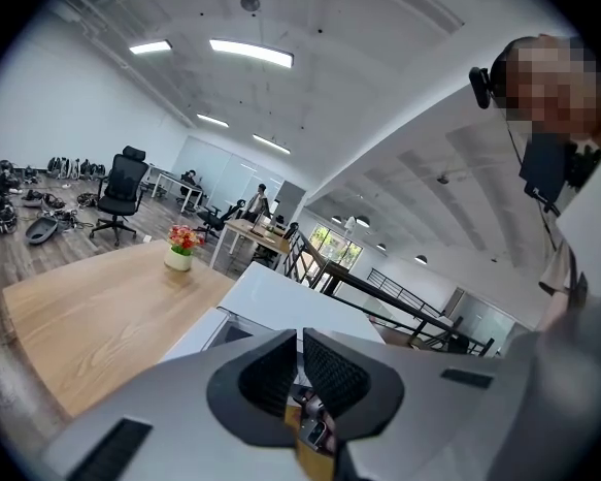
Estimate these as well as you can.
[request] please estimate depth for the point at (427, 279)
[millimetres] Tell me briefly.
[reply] The depth of the point at (427, 279) is 4871 millimetres.
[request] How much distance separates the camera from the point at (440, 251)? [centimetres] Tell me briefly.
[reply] The camera sees the point at (440, 251) at a depth of 438.4 centimetres.
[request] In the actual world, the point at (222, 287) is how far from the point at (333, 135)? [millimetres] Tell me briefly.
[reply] The real-world distance between the point at (222, 287) and the point at (333, 135) is approximately 3877 millimetres.
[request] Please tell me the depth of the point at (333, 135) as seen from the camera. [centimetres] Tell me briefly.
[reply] In this image, the depth of the point at (333, 135) is roughly 324.9 centimetres.
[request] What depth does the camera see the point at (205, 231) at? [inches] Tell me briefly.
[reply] The point at (205, 231) appears at a camera distance of 114.8 inches.
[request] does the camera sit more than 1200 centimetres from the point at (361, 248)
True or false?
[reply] false
